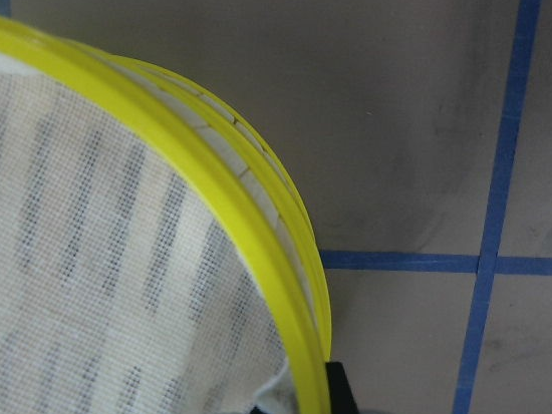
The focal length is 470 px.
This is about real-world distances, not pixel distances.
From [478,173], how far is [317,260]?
0.10 meters

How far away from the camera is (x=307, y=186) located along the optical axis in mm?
230

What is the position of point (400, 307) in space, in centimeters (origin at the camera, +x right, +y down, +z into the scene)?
(6.6, 5.3, 24.7)

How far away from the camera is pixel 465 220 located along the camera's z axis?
0.24 metres

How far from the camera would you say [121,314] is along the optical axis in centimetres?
14.4

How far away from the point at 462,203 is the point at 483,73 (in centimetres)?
6.3

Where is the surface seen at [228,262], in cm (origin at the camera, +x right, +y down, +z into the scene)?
(-1.4, 1.7, 13.9)

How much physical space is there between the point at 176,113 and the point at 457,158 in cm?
17.2

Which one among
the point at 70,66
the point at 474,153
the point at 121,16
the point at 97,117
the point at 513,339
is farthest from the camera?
the point at 513,339

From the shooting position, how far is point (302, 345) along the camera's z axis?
4.13 inches

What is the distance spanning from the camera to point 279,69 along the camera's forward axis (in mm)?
218

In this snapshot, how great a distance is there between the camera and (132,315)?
14.4 centimetres

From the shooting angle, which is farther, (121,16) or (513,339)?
(513,339)

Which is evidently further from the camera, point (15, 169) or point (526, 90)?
point (526, 90)

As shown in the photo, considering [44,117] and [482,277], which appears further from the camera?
[482,277]

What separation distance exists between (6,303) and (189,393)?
0.208ft

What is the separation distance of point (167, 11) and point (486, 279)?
0.676 ft

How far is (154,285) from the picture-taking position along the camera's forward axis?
0.468 feet

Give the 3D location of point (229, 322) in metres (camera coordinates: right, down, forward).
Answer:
(-0.014, 0.036, 0.142)

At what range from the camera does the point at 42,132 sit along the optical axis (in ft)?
0.43

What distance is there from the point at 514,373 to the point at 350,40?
201mm

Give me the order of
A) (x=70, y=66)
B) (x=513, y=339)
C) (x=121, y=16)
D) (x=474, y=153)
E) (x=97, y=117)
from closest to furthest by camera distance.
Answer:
(x=70, y=66) < (x=97, y=117) < (x=121, y=16) < (x=474, y=153) < (x=513, y=339)

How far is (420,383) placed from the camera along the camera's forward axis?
10.16 inches
